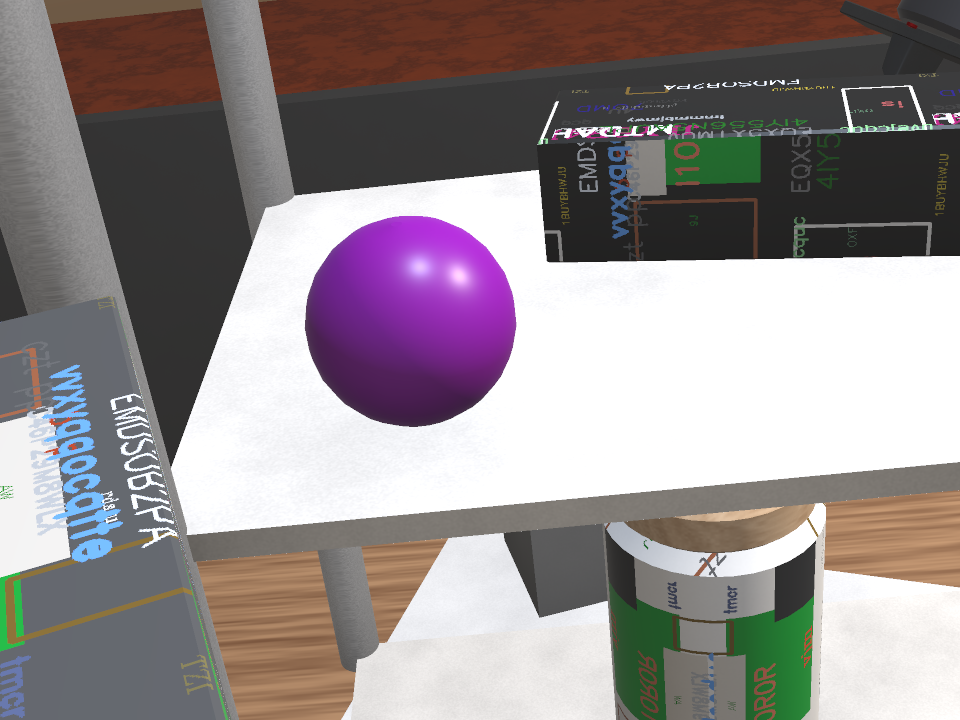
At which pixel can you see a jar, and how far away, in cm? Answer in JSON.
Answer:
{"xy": [717, 614], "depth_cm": 36.8}

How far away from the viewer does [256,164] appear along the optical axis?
0.405m

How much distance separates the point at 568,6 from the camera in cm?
408.3

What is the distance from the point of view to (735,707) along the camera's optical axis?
0.386 m

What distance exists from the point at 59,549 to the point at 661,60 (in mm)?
640

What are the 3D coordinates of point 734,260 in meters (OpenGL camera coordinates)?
(0.070, 0.027, -0.339)

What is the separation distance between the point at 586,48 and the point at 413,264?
349.4cm

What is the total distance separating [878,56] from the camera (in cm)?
71.7

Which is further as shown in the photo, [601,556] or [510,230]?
[601,556]

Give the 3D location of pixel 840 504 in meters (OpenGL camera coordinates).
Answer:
(0.168, -0.067, -0.576)

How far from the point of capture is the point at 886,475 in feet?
0.817

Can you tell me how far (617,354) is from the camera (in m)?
0.300

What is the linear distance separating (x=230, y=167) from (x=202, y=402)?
1.568 ft

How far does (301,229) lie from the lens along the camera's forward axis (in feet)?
1.286

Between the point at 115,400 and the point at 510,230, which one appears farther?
the point at 510,230

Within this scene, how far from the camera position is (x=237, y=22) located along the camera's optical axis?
383 mm

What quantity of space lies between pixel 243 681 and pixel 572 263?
0.859 ft

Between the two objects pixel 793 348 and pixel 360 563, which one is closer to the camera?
pixel 793 348
